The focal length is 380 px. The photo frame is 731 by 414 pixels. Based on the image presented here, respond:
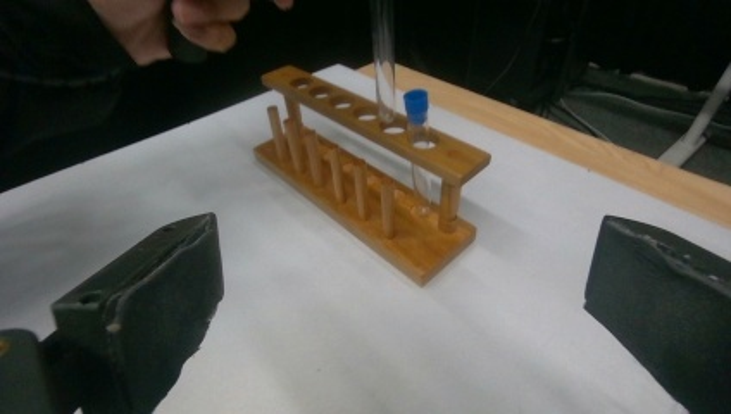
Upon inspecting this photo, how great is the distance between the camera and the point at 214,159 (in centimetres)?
42.1

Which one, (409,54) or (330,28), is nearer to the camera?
(330,28)

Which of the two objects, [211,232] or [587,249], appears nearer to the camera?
[211,232]

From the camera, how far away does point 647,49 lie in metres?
1.751

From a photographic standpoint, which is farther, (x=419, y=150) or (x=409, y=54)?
(x=409, y=54)

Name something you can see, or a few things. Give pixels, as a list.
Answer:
- wooden rack (371,169)

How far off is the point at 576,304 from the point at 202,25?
30.7 centimetres

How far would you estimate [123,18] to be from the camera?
0.229 m

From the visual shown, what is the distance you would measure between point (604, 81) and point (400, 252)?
202.0 centimetres

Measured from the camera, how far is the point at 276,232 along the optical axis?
1.087 feet

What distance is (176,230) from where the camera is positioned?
0.080 metres

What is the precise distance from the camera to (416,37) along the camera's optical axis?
1540mm

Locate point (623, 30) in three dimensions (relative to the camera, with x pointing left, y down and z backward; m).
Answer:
(-1.227, -0.837, -1.766)

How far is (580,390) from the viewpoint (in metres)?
0.220

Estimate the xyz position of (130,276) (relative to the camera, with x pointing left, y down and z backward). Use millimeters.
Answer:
(39, 12, -62)

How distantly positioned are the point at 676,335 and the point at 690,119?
200.9 centimetres

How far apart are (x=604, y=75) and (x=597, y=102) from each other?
289 mm

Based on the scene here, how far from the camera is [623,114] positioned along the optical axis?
161.4cm
